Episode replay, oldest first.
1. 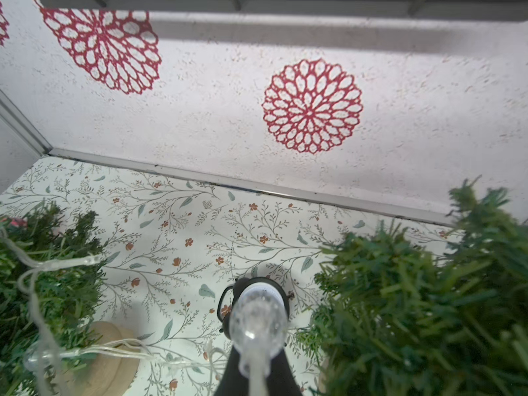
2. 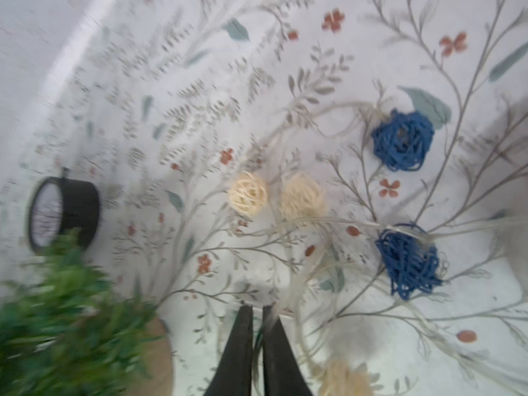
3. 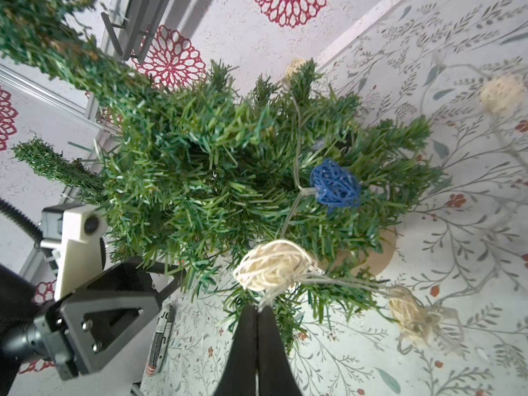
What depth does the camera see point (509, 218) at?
0.216 m.
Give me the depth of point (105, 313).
0.193 m.
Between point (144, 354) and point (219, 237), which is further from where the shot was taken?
Point (144, 354).
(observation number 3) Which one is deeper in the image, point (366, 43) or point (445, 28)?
Point (366, 43).
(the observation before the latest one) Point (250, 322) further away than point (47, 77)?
No.
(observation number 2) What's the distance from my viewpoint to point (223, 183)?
0.195 m.
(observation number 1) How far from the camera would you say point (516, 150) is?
0.358 m.
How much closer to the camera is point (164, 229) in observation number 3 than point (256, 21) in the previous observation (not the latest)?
0.044 m.
